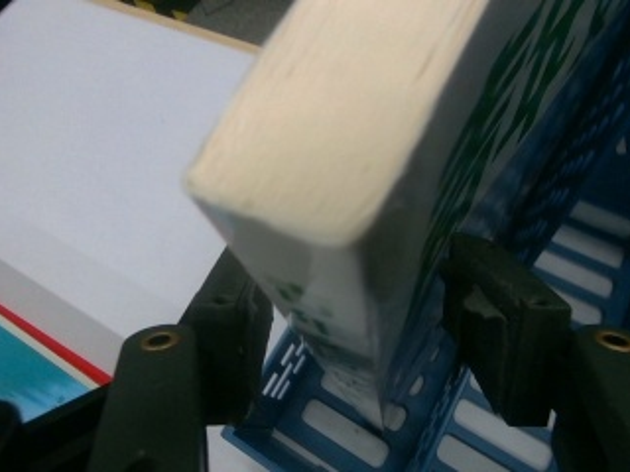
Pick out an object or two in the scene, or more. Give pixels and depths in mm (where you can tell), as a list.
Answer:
- white book (347,168)
- white table (60,126): 405 mm

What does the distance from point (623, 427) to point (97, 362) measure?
327 mm

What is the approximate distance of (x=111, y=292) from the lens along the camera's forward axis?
1.075 feet

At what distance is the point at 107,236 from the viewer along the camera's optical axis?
13.71 inches

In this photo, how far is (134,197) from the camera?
360 millimetres

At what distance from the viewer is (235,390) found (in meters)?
0.076

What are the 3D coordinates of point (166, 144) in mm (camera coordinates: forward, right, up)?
(380, -132, 81)

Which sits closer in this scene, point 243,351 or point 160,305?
point 243,351

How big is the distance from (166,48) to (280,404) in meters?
0.362

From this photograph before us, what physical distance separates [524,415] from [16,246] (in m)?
0.401

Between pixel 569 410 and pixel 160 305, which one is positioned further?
pixel 160 305

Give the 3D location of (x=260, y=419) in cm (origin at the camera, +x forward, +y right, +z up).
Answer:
(23.4, -3.0, -10.1)

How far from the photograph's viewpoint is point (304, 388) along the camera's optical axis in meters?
0.277

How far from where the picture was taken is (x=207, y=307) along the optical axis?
0.238 ft

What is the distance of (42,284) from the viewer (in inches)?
13.30

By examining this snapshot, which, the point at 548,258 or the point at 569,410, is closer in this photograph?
the point at 569,410

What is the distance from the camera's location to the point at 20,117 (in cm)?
41.7
